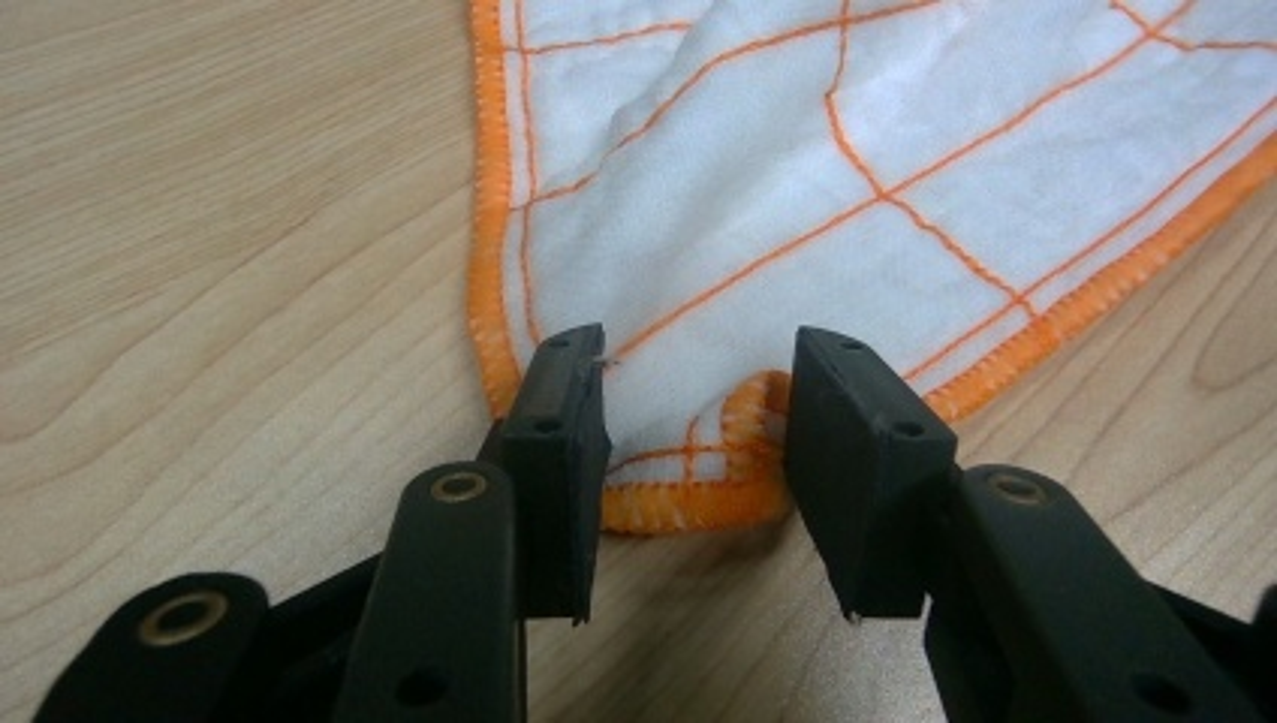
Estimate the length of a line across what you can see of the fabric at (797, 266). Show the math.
True size ~ 13.9 cm
Edges: (471, 266), (1161, 266)
Size in the image = 1161 - 471 = 690 px
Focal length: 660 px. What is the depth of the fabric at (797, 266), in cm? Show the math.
Distance from the camera = focal length * true size / size in the image = 660 * 13.9 / 690 = 13.3 cm
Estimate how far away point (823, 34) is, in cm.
15.6
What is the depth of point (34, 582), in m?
0.101
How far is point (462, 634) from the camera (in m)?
0.052
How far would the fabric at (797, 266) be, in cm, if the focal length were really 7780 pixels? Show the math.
Distance from the camera = focal length * true size / size in the image = 7780 * 13.9 / 690 = 156.7 cm
